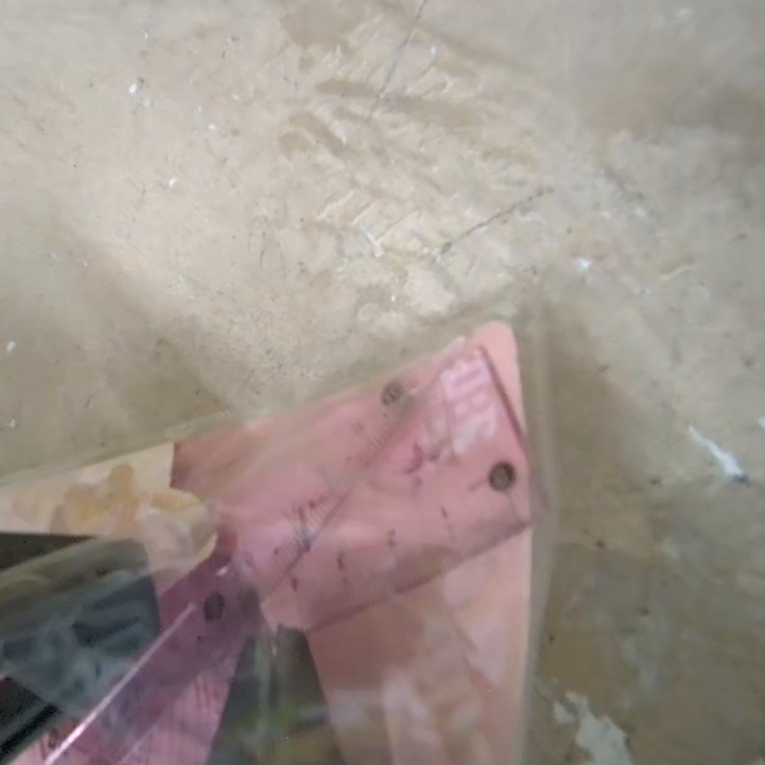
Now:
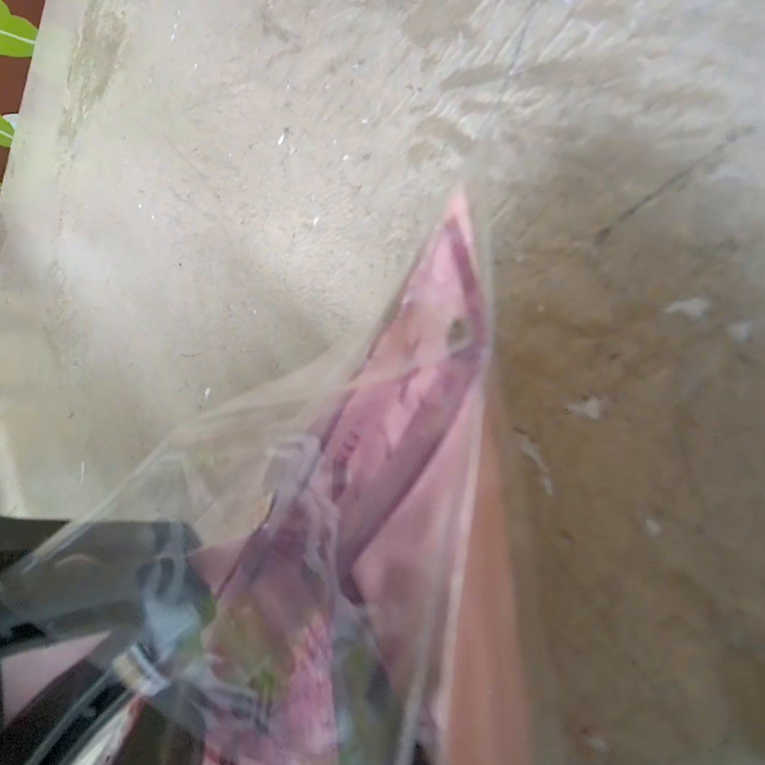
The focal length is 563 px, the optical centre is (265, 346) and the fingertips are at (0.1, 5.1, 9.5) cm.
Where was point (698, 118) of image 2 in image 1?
[518, 172]
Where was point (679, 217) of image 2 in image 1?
[501, 243]
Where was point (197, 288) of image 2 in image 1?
[1, 225]
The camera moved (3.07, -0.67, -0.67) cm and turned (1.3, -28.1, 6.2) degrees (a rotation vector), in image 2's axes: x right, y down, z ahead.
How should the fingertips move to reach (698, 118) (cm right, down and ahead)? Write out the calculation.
In image 1: (518, 172)
Lens distortion: small
With the camera's turn undone = (518, 172) rotated by (-1.3, 28.1, -6.2) degrees = (950, 50)
Shift in x = 950 - 698 = 252 px
Pixels from centre = 950 - 265 = 685 px
Depth = (focal length × move right - pixels from centre × move ahead) / shift = (563 × 3.07 - 685 × (-0.67)) / 252 = (1728.41 - (-458.95)) / 252 = 2187.36 / 252 = 8.7 cm
Right of the camera ≈ 6.7 cm
Down from the camera ≈ -3.3 cm
Offset = (right, down, depth) - fingertips = (6.7, -3.3, 8.7) - (0.1, 5.1, 9.5) = (6.6, -8.4, -0.8) cm
Between the fingers? no
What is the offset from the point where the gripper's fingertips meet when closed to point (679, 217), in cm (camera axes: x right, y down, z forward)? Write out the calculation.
In image 1: (501, 243)
Lens distortion: small
With the camera's turn undone = (501, 243) rotated by (-1.3, 28.1, -6.2) degrees = (931, 158)
Shift in x = 931 - 679 = 252 px
Pixels from centre = 931 - 265 = 666 px
Depth = (focal length × move right - pixels from centre × move ahead) / shift = (563 × 3.07 - 666 × (-0.67)) / 252 = (1728.41 - (-446.22)) / 252 = 2174.63 / 252 = 8.6 cm
Right of the camera = (x - centre x) × depth / focal length = (679 - 265) × 8.6 / 563 = 6.3 cm
Down from the camera = (y - centre y) × depth / focal length = (217 - 346) × 8.6 / 563 = -2.0 cm
Offset = (right, down, depth) - fingertips = (6.3, -2.0, 8.6) - (0.1, 5.1, 9.5) = (6.2, -7.1, -0.9) cm
Between the fingers? no
